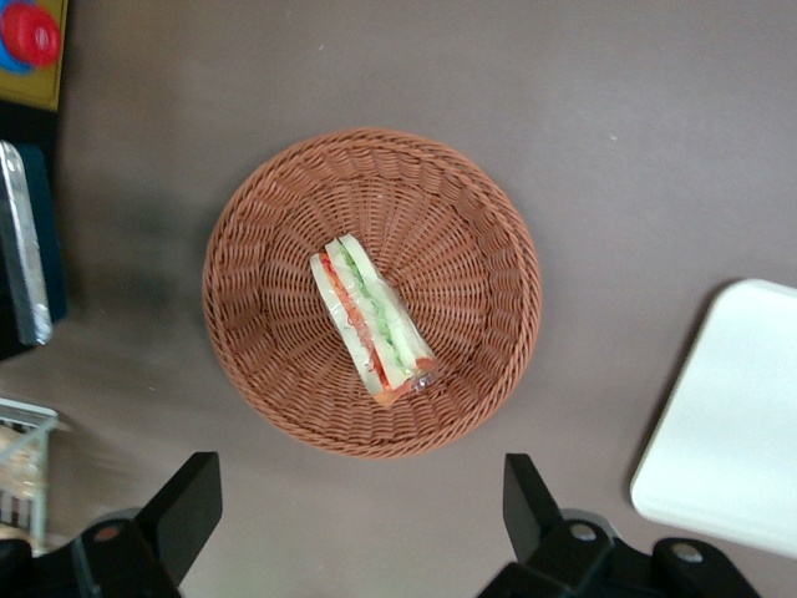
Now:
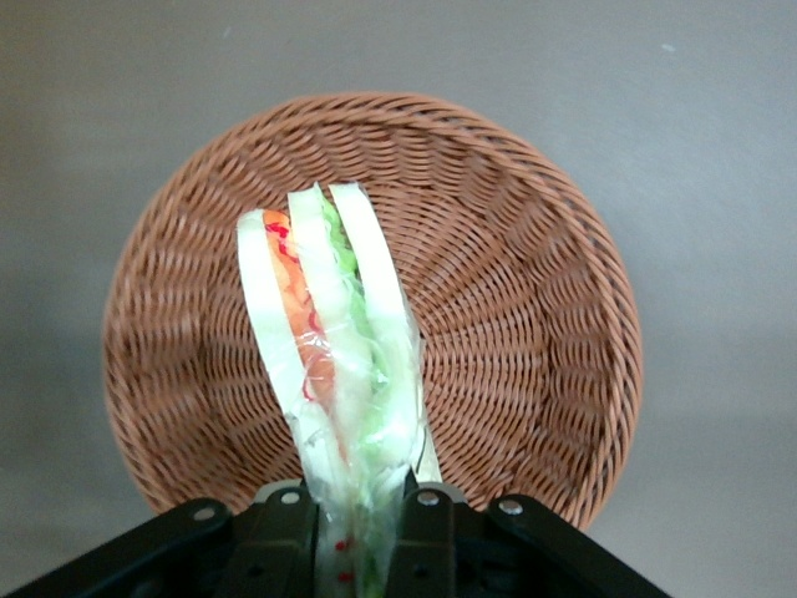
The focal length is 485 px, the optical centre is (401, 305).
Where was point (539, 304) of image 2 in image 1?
[488, 285]
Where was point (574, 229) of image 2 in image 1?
[517, 251]
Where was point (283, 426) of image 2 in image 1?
[308, 327]
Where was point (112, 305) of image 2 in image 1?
[219, 230]
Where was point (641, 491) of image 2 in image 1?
[523, 412]
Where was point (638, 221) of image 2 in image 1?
[565, 246]
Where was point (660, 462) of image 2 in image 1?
[539, 397]
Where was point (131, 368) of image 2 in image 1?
[222, 271]
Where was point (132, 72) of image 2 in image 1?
[247, 59]
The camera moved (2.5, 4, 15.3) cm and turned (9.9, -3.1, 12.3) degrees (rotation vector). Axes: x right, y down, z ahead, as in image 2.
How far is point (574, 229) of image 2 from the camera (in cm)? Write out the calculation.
Match in image 1: (517, 251)
Lens distortion: small
With the camera's turn undone = (517, 251) rotated by (-9.9, 3.1, -12.3) degrees = (539, 308)
Disparity in y = 308 - 229 = 79 px
Pixels from centre = 308 - 305 = 3 px
Depth = (focal length * move down - pixels from centre * move ahead) / disparity = (485 * 4 - 3 * 15.3) / 79 = (1940 - 45.9) / 79 = 1894.1 / 79 = 24.0 cm
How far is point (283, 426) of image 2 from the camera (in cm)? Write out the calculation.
Match in image 1: (308, 327)
Lens distortion: small
With the camera's turn undone = (308, 327) rotated by (-9.9, 3.1, -12.3) degrees = (349, 428)
Disparity in x = 349 - 283 = 66 px
Pixels from centre = 349 - 401 = -52 px
Depth = (focal length * move right - pixels from centre * move ahead) / disparity = (485 * 2.5 - (-52) * 15.3) / 66 = (1212.5 - (-795.6)) / 66 = 2008.1 / 66 = 30.4 cm
